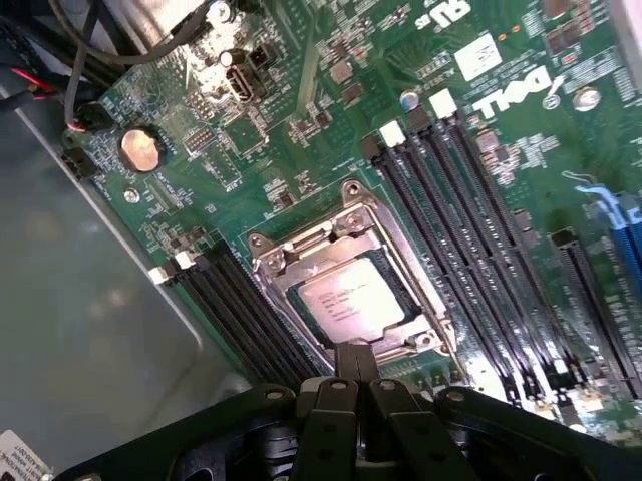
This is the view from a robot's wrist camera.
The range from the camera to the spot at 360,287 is 7.3 in.
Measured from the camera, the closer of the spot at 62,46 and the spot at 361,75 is the spot at 361,75.
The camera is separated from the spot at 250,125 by 6.8 in.
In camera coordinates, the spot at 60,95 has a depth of 6.9 in.
